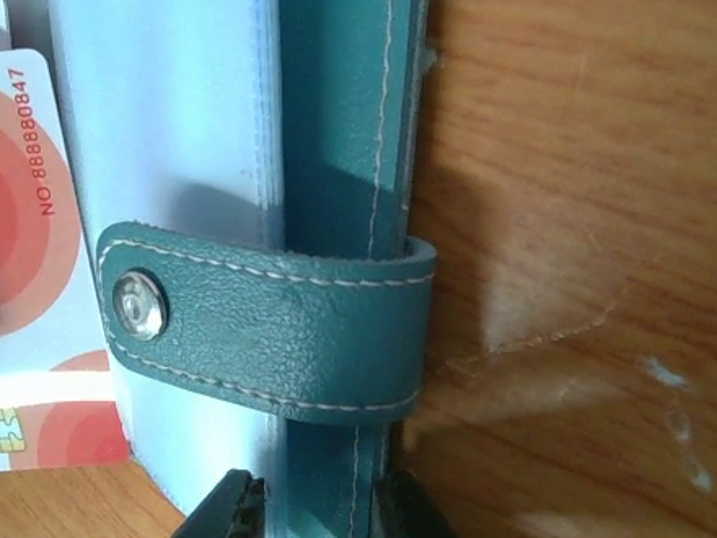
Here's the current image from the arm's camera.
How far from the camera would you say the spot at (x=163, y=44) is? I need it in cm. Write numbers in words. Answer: Nine centimetres.
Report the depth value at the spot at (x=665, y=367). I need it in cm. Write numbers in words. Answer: Seven centimetres.
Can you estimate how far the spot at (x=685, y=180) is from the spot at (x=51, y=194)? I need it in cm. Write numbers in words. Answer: Eleven centimetres.
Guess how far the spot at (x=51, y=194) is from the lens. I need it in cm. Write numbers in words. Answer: Twelve centimetres.
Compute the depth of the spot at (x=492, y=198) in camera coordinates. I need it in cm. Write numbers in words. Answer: Eight centimetres.
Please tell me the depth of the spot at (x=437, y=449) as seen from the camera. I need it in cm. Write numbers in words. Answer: Nine centimetres.
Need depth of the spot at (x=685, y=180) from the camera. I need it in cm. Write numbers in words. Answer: Seven centimetres.
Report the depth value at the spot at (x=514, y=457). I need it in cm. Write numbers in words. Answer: Eight centimetres.
